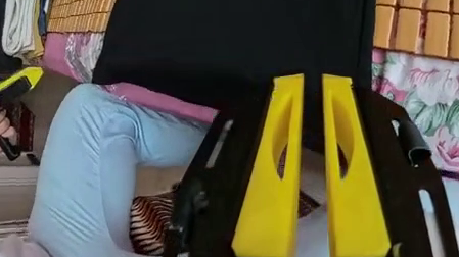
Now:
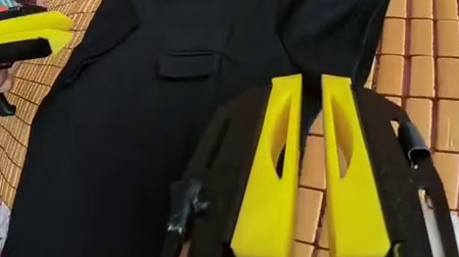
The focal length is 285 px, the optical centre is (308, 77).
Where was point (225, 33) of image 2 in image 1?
out of view
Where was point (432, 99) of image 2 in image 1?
out of view
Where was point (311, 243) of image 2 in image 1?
out of view
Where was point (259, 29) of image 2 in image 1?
out of view
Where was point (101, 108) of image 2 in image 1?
out of view
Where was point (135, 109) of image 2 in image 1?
out of view
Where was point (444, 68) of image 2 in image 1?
out of view
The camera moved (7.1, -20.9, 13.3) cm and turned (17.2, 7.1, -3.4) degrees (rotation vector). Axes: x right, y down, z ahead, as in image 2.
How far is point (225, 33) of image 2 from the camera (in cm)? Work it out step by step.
Same point in image 1: out of view, so can't triangulate
Depth: about 29.9 cm
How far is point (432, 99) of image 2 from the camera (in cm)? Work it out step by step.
Same point in image 1: out of view, so can't triangulate
Depth: about 20.9 cm
